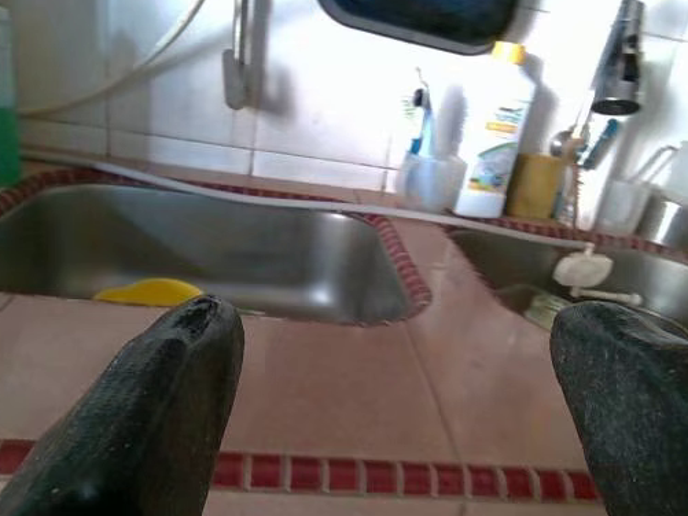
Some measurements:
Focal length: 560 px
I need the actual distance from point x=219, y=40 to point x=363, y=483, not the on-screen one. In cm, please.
Best guess: 60.6 centimetres.
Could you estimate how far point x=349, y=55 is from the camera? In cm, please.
It's 73.3 centimetres away.
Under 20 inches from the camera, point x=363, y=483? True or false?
true
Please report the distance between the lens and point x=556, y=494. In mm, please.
286 millimetres.
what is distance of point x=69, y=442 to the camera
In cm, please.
Looks like 6.0 centimetres.
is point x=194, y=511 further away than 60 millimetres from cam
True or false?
true
